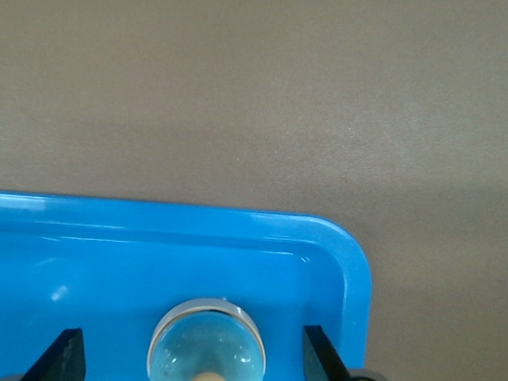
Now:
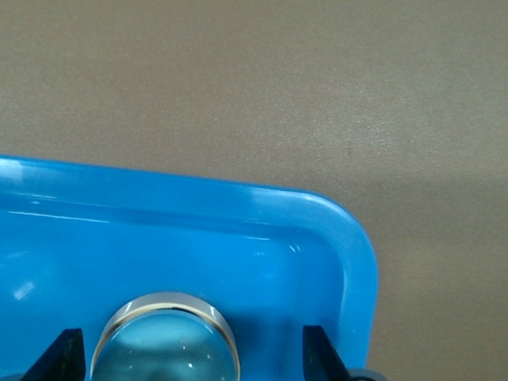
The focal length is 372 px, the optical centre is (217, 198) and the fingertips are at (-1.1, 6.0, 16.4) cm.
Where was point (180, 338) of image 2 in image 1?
[218, 333]
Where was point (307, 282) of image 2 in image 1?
[315, 285]
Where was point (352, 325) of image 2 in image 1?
[353, 319]
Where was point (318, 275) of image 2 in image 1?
[324, 280]
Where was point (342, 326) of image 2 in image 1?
[345, 319]
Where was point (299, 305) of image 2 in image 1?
[309, 302]
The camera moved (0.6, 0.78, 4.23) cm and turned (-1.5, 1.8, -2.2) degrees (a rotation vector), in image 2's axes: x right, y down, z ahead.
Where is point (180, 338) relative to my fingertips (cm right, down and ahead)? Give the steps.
Same point in image 1: (218, 333)
Lens distortion: small
Corrected for the turn = (218, 333) rotated by (1.5, -1.8, 2.2) degrees = (201, 322)
Shift in x = 201 - 180 = 21 px
Pixels from centre = 201 - 217 = -16 px
Depth = (focal length × move right - pixels from centre × move ahead) / shift = (372 × 0.6 - (-16) × 4.23) / 21 = (223.2 - (-67.68)) / 21 = 290.88 / 21 = 13.9 cm
Right of the camera = (x - centre x) × depth / focal length = (180 - 217) × 13.9 / 372 = -1.4 cm
Down from the camera = (y - centre y) × depth / focal length = (338 - 198) × 13.9 / 372 = 5.2 cm
Offset = (right, down, depth) - fingertips = (-1.4, 5.2, 13.9) - (-1.1, 6.0, 16.4) = (-0.3, -0.8, -2.5) cm
Is that point where the fingertips would close? maybe
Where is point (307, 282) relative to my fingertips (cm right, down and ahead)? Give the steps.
Same point in image 1: (315, 285)
Lens distortion: small
Corrected for the turn = (315, 285) rotated by (1.5, -1.8, 2.2) degrees = (299, 278)
Shift in x = 299 - 307 = -8 px, too small to triangulate
Depth ≈ 16.3 cm
Right of the camera = (x - centre x) × depth / focal length = (307 - 217) × 16.3 / 372 = 3.9 cm
Down from the camera = (y - centre y) × depth / focal length = (282 - 198) × 16.3 / 372 = 3.7 cm
Offset = (right, down, depth) - fingertips = (3.9, 3.7, 16.3) - (-1.1, 6.0, 16.4) = (5.0, -2.3, -0.1) cm
Is that point where the fingertips would close? no
